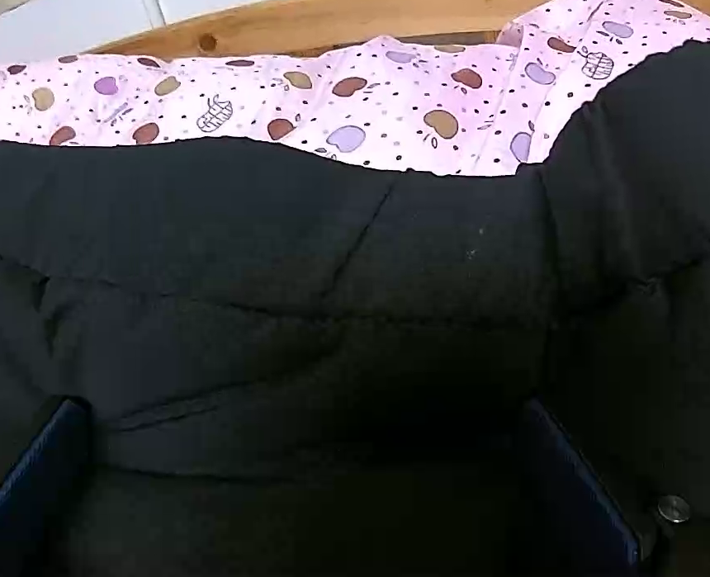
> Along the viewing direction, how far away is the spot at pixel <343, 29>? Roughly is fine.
43cm
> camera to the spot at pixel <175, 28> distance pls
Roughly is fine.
45cm
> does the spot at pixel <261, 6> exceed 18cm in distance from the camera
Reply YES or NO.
YES
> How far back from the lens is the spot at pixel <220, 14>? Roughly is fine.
44cm
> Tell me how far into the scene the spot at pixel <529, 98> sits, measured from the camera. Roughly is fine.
22cm
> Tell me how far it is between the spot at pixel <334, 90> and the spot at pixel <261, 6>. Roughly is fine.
25cm
